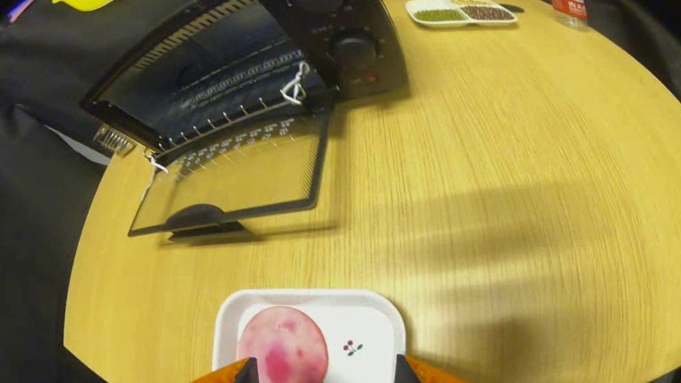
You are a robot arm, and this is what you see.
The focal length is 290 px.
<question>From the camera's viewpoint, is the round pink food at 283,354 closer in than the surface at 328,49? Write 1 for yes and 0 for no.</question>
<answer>1</answer>
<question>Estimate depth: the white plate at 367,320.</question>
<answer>170 millimeters.</answer>
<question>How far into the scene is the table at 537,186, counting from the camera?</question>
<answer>177 millimeters.</answer>
